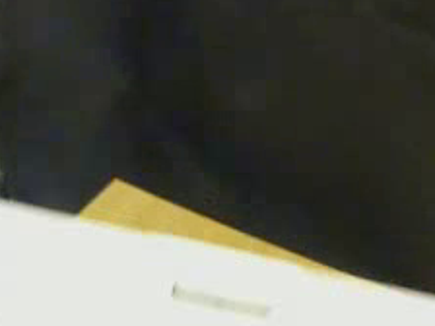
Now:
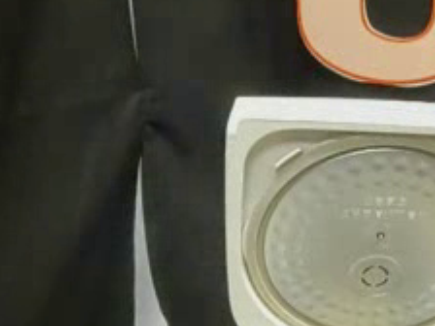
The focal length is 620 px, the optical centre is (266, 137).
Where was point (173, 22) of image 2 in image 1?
out of view
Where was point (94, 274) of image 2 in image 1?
out of view
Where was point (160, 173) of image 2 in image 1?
out of view
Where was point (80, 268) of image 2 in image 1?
out of view
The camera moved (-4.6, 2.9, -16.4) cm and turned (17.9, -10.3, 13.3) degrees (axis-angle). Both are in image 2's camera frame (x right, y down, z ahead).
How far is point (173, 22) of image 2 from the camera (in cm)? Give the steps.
In image 1: out of view, so can't triangulate
Depth by eye: about 106.7 cm
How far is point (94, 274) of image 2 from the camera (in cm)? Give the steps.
In image 1: out of view, so can't triangulate
Depth by eye: about 101.5 cm
